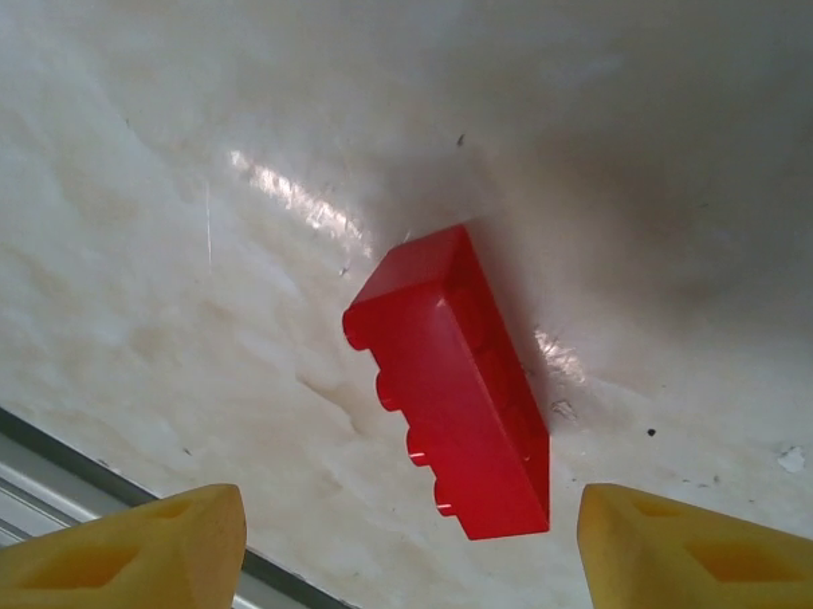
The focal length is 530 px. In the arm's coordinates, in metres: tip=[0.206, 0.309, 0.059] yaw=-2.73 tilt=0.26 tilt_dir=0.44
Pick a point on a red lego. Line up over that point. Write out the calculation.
Red lego: at (427, 318)
Going straight down, the gripper lands at: (433, 444)
Offset right in the picture ≈ -0.001 m
Offset up in the picture ≈ 0.030 m
Picture right, in the arm's axes = (cos(yaw), sin(yaw)) = (cos(-2.73), sin(-2.73)) = (-0.916, -0.400)
Picture up, in the arm's axes = (-sin(yaw), cos(yaw)) = (0.400, -0.916)
Move = offset right × picture right + offset up × picture up = -0.001 × (-0.916, -0.400) + 0.030 × (0.400, -0.916) = (0.013, -0.027) m
Target = tip + move = (0.206, 0.309) + (0.013, -0.027) = (0.219, 0.282) m
Length of the move = √(0.013² + (-0.027)²) = 0.030 m
Lined up to begin with (within 0.02 m)? 0.030 ≥ 0.02, so no
